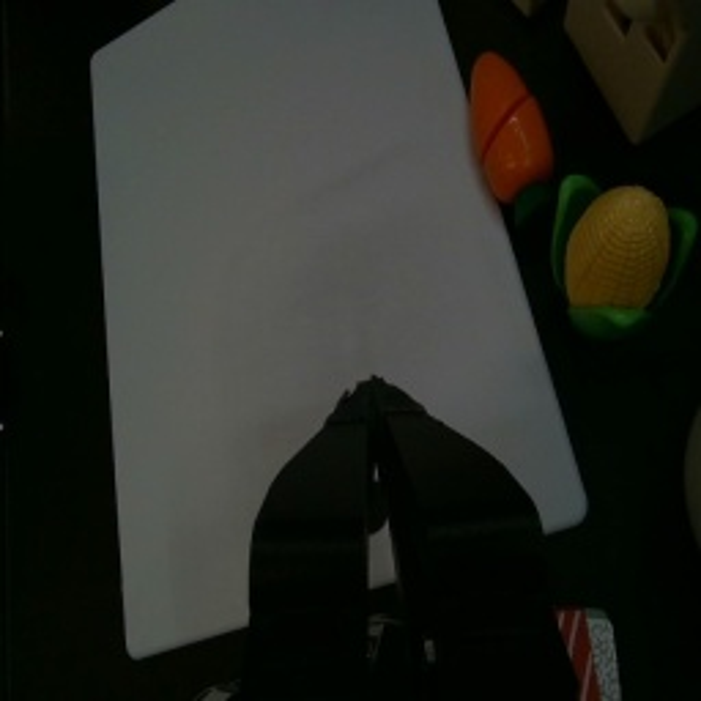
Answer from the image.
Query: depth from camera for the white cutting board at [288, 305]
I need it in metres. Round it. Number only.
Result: 0.28
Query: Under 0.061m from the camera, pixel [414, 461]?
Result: no
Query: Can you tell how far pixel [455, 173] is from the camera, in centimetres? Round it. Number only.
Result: 27
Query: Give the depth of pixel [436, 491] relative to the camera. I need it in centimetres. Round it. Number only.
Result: 8
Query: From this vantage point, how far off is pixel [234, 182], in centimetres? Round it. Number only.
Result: 31
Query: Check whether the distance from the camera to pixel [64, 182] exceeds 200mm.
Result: yes
